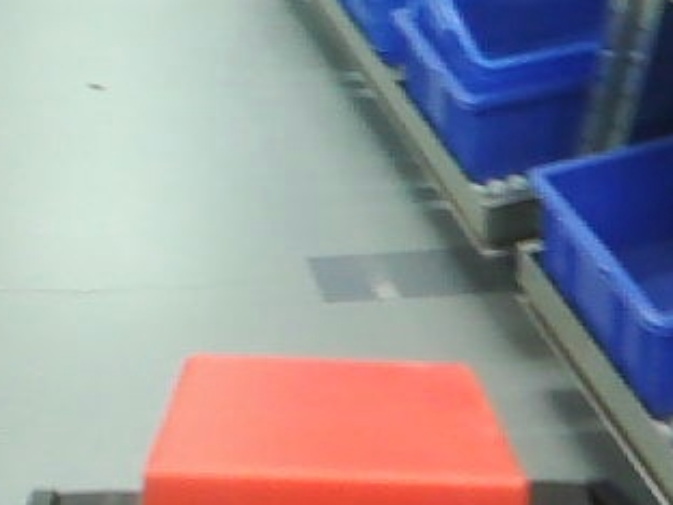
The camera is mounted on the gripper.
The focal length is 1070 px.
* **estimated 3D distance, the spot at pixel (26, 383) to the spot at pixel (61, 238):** 37 cm
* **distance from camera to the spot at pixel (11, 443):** 146 cm
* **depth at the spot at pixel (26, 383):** 156 cm
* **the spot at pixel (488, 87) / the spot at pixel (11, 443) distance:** 86 cm
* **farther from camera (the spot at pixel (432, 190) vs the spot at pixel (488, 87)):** The spot at pixel (432, 190)
